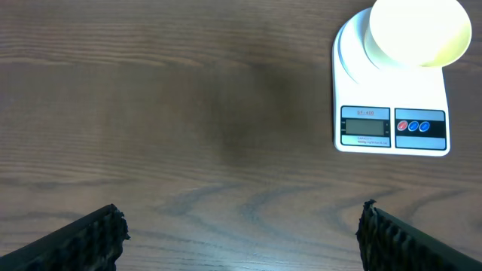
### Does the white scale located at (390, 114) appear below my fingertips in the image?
No.

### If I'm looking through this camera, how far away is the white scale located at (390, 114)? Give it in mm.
333mm.

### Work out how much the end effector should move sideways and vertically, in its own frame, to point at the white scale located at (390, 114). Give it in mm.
Right 202mm; down 47mm.

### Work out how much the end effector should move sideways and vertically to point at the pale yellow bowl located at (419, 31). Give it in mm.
Right 240mm; up 55mm.

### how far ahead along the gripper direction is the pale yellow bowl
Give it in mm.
289mm.

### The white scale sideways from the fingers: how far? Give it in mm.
Right 202mm.

